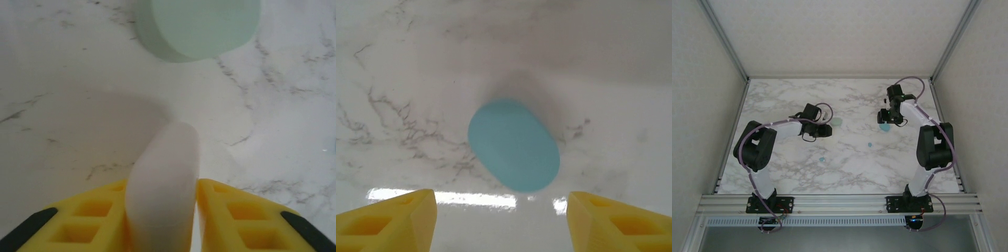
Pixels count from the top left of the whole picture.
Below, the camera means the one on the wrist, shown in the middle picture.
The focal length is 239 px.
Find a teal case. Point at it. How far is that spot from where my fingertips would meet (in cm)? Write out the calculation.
Where the fingertips would meet: pixel (503, 198), depth ≈ 9.4 cm
Teal case: pixel (514, 145), depth ≈ 13.4 cm
Ahead = object depth - fingertip depth = 13.4 - 9.4 = 4.0 cm
Right of the fingertips ≈ 0.6 cm
Down from the fingertips ≈ -1.4 cm
Total distance = √(ahead² + right² + down²) = √(4.0² + 0.6² + (-1.4)²) = 4.3 cm
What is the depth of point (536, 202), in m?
0.166
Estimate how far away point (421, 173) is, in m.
0.169
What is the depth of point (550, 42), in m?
0.145
